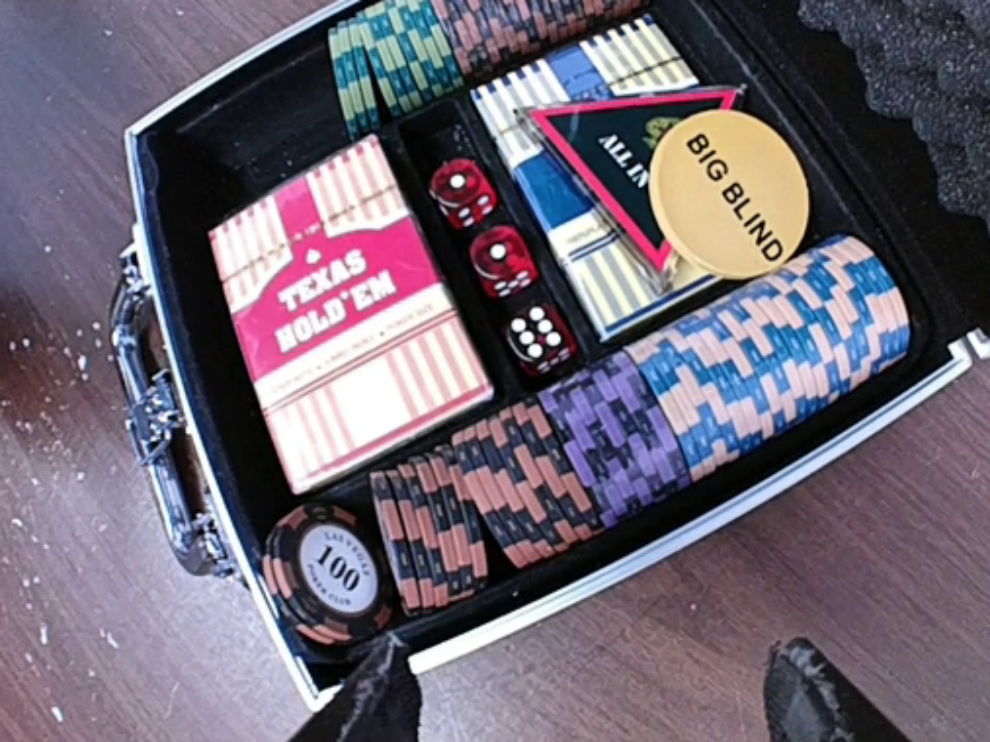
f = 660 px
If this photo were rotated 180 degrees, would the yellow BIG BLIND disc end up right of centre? no
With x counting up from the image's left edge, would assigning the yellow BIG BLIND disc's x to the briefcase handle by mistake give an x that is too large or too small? too large
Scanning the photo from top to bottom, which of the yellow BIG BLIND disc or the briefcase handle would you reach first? the yellow BIG BLIND disc
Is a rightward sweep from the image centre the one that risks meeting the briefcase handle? no
